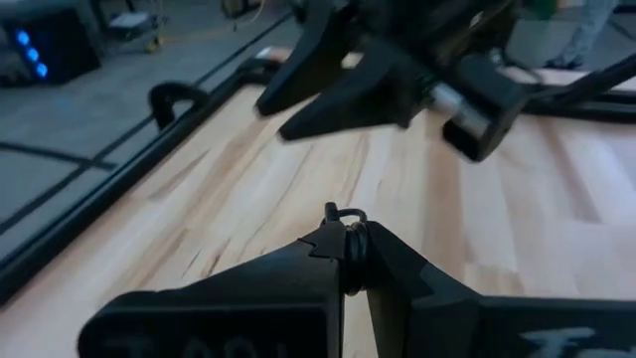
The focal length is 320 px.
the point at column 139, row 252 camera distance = 0.3m
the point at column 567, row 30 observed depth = 3.4m
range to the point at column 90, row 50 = 2.9m
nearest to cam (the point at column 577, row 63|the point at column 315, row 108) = the point at column 315, row 108
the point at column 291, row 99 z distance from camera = 0.2m
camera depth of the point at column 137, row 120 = 2.2m
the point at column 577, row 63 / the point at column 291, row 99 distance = 3.2m
